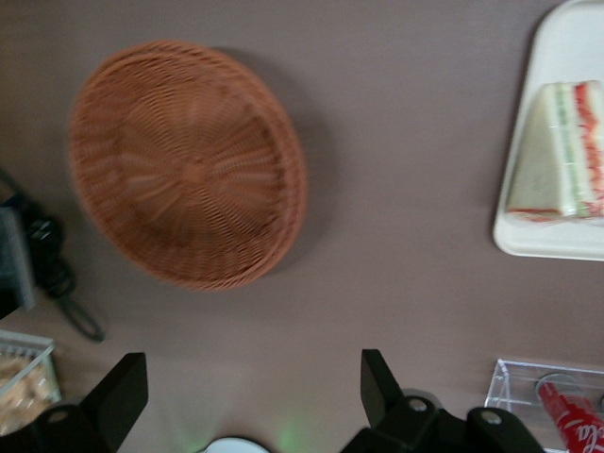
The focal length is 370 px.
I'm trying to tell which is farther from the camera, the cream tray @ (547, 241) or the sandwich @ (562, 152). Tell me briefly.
The more distant is the cream tray.
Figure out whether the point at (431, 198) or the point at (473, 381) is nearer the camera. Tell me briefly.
the point at (431, 198)
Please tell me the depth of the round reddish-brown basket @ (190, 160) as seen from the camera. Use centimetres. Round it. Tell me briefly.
45 centimeters, roughly.
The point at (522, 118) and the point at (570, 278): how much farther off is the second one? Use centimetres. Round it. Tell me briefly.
by 6 centimeters
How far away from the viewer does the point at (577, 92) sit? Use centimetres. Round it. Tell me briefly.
Roughly 36 centimeters from the viewpoint.
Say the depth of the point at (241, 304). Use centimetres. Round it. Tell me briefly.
It's about 55 centimeters away.
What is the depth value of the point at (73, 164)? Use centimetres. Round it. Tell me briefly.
44 centimeters or so.
